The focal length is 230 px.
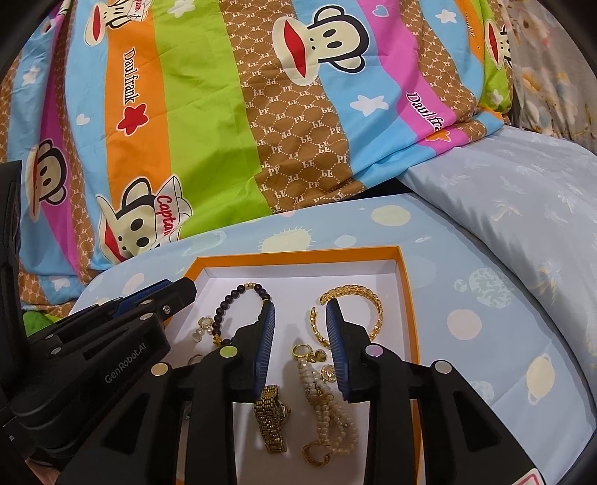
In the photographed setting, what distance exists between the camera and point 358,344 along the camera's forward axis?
8.4cm

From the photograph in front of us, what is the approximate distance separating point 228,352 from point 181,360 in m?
0.13

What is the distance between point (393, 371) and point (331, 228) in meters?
0.22

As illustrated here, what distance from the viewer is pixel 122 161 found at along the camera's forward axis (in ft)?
0.96

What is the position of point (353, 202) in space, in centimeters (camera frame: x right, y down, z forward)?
(7.6, -6.9, 32.0)

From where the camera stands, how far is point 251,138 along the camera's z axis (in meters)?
0.33

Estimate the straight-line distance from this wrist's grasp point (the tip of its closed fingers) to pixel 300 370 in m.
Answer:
0.05

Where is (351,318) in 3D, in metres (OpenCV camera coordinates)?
(0.039, 0.052, 0.170)

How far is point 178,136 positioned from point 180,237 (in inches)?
6.70

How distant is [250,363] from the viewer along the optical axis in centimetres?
7.5

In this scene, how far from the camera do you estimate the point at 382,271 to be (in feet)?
0.64

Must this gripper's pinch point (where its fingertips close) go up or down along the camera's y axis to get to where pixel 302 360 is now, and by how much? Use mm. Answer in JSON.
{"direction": "down", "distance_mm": 41}

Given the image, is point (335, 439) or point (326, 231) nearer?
point (335, 439)

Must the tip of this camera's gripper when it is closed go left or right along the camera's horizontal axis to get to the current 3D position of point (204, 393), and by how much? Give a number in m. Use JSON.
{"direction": "left", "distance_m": 0.030}

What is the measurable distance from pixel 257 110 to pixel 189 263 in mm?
266

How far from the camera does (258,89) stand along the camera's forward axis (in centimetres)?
31.3

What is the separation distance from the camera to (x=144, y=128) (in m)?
0.30

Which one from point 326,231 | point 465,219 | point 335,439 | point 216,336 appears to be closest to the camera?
point 335,439

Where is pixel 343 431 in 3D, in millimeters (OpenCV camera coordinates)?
(24, 102, 101)

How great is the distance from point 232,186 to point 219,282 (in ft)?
0.55

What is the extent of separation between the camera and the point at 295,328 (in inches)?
6.90

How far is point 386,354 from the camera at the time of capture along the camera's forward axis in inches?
2.90

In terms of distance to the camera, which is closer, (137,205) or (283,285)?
(283,285)

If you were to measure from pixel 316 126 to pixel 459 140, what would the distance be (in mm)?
267

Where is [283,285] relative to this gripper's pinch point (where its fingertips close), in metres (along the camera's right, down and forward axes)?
(-0.017, -0.005, 0.085)

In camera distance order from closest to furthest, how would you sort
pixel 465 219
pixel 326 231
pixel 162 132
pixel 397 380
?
pixel 397 380 < pixel 465 219 < pixel 326 231 < pixel 162 132

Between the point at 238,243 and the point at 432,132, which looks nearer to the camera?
the point at 238,243
